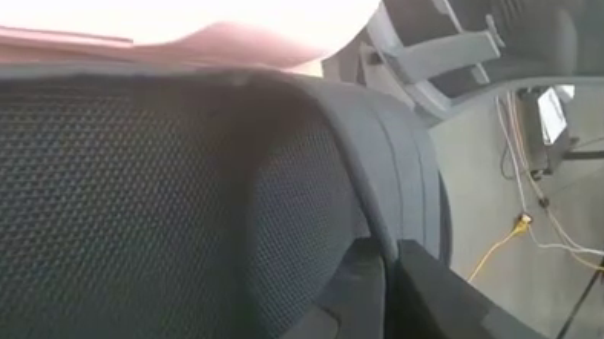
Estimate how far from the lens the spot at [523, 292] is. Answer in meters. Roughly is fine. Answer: 3.0 meters
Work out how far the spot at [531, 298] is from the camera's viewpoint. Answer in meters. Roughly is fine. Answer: 3.1 meters
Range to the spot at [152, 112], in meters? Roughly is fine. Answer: 0.1 meters
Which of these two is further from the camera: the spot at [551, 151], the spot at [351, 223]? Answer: the spot at [551, 151]
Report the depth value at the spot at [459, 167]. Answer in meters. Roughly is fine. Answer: 2.4 meters
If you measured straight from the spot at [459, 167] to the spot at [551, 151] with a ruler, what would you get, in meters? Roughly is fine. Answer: 1.0 meters
